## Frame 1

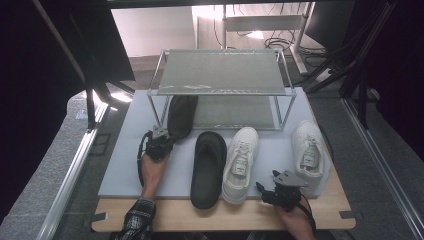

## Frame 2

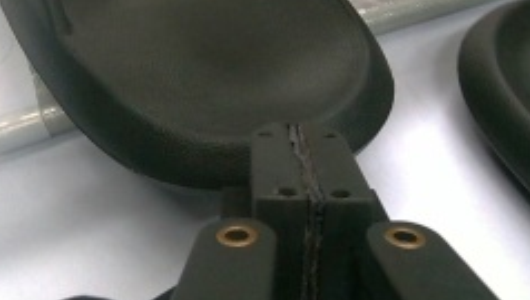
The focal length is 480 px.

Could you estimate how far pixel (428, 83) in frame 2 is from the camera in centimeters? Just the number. 18.0
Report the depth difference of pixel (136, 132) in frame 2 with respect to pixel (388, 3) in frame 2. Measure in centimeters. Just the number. -9.2
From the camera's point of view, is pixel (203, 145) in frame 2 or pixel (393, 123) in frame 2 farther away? pixel (393, 123) in frame 2
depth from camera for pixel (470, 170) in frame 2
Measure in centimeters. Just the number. 15.5
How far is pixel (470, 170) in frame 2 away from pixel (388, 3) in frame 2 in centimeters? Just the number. 8.1
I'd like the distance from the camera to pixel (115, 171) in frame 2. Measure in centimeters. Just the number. 15.0
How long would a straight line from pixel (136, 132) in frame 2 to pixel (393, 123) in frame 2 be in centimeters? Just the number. 9.5
